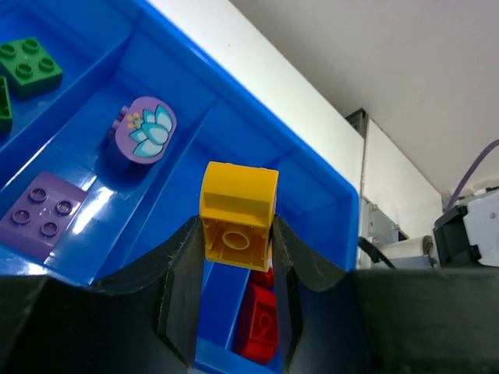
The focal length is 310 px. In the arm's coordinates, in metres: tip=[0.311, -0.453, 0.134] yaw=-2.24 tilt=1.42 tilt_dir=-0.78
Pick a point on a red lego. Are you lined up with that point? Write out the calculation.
Red lego: at (257, 336)
Going straight down, the gripper lands at: (238, 225)
Offset right in the picture: about 0.091 m
Offset up in the picture: about -0.041 m
Picture right, in the arm's axes = (cos(yaw), sin(yaw)) = (cos(-2.24), sin(-2.24)) = (-0.620, -0.784)
Picture up, in the arm's axes = (-sin(yaw), cos(yaw)) = (0.784, -0.620)
Move = offset right * picture right + offset up * picture up = 0.091 * (-0.620, -0.784) + (-0.041) * (0.784, -0.620) = (-0.089, -0.046) m
Goal = tip + move = (0.311, -0.453) + (-0.089, -0.046) = (0.222, -0.499) m
Length of the move = sqrt((-0.089)^2 + (-0.046)^2) = 0.100 m
Lined up (within 0.02 m)? 0.100 >= 0.02, so no
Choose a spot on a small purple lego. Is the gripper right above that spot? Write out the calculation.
Small purple lego: at (33, 225)
Going straight down, the gripper lands at: (238, 225)
Offset right in the picture: about -0.083 m
Offset up in the picture: about 0.013 m
Picture right, in the arm's axes = (cos(yaw), sin(yaw)) = (cos(-2.24), sin(-2.24)) = (-0.620, -0.784)
Picture up, in the arm's axes = (-sin(yaw), cos(yaw)) = (0.784, -0.620)
Move = offset right * picture right + offset up * picture up = -0.083 * (-0.620, -0.784) + 0.013 * (0.784, -0.620) = (0.062, 0.057) m
Goal = tip + move = (0.311, -0.453) + (0.062, 0.057) = (0.373, -0.396) m
Length of the move = sqrt(0.062^2 + 0.057^2) = 0.084 m
Lined up (within 0.02 m)? 0.084 >= 0.02, so no
